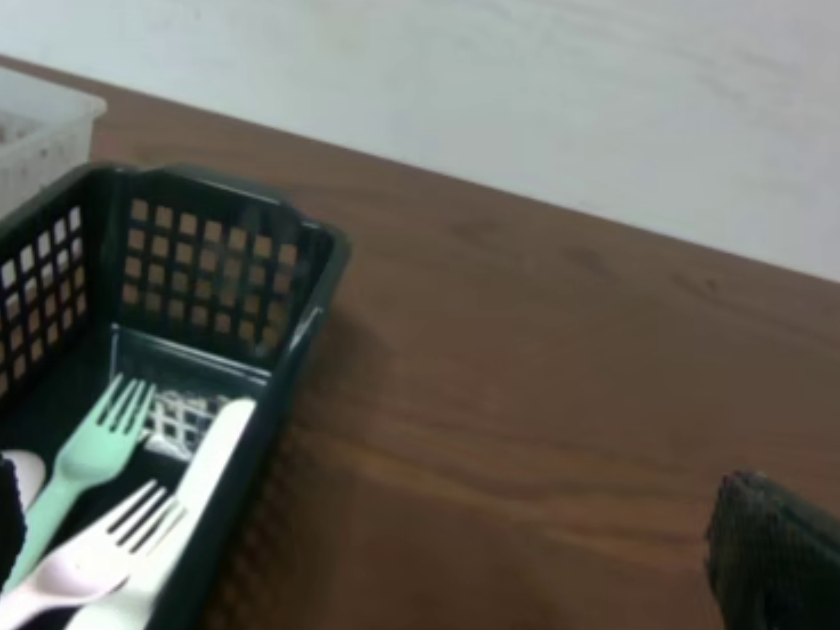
You point straight at the fork at x=83, y=571 after moving 93 millimeters to the left and 130 millimeters down.
The distance from the camera to the black basket at x=154, y=275 is 359 millimeters.
Measured sideways from the fingers, the position of the black basket at x=154, y=275 is 101 millimeters to the left.
Ignoring sideways offset, the fork at x=83, y=571 is ahead of the fingertips along the approach axis by 108 millimeters.
